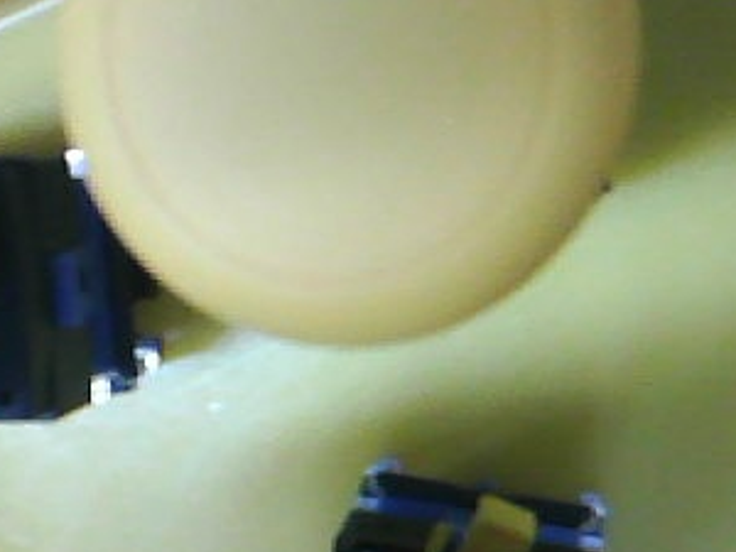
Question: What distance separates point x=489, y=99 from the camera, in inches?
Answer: 3.1 inches from the camera.

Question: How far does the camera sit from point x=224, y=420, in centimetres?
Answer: 16.5 centimetres or so.

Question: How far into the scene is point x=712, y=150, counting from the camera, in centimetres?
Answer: Depth: 15.0 centimetres.

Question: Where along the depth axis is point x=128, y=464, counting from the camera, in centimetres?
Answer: About 16.8 centimetres from the camera.

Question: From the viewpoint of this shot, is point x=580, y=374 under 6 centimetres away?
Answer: no

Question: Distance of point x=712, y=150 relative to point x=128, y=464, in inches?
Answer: About 3.5 inches apart.

